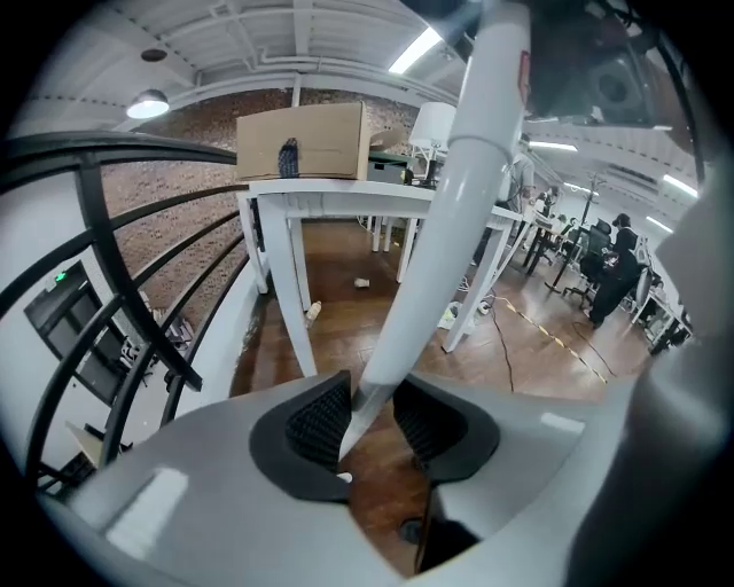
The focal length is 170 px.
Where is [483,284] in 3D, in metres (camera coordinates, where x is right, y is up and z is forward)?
(0.489, 0.009, 0.650)

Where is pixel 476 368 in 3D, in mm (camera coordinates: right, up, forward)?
(604, -453, 813)

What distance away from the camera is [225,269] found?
117.33 inches

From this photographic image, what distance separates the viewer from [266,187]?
25.5 cm

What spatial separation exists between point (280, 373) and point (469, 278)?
6.112 feet

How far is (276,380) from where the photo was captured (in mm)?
688

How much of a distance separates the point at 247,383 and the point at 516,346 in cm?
161.1

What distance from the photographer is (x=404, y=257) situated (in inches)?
53.40

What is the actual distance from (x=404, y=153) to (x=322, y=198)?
3485 mm

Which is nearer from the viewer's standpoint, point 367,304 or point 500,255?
point 500,255

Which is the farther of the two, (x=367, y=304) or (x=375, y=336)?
(x=367, y=304)

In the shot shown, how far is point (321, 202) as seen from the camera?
32.8 centimetres

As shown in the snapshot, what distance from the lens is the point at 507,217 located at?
1.505 ft

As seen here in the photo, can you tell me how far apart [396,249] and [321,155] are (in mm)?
2003

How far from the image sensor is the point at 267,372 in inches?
28.03

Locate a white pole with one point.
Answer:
(459, 196)

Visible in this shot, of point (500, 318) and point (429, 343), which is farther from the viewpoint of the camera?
point (500, 318)

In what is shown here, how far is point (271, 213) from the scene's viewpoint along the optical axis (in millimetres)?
306
